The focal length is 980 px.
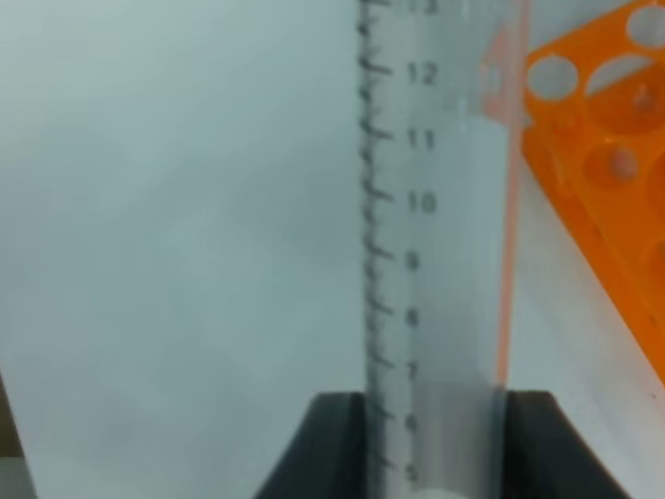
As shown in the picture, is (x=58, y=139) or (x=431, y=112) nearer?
(x=431, y=112)

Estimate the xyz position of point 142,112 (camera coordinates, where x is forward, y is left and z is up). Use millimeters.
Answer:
(339, 64, 47)

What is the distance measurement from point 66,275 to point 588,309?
0.573 feet

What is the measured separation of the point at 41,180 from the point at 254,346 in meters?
0.09

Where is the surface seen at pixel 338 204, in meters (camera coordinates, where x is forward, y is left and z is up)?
(0.325, -0.002, 0.015)

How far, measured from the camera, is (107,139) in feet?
1.12

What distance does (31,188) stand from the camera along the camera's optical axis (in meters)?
0.34

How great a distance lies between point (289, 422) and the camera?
32.1 cm

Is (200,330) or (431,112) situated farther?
(200,330)

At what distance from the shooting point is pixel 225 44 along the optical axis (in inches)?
13.24

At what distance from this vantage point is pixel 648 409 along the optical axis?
0.32m

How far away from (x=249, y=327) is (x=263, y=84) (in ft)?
0.27

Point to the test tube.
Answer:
[439, 230]

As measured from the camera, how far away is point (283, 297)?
32.4 cm

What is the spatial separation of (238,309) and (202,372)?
0.076 feet

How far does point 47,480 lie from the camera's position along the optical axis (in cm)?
9.8

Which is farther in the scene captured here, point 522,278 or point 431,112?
point 522,278

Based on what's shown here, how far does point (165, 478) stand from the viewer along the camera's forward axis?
1.064 ft
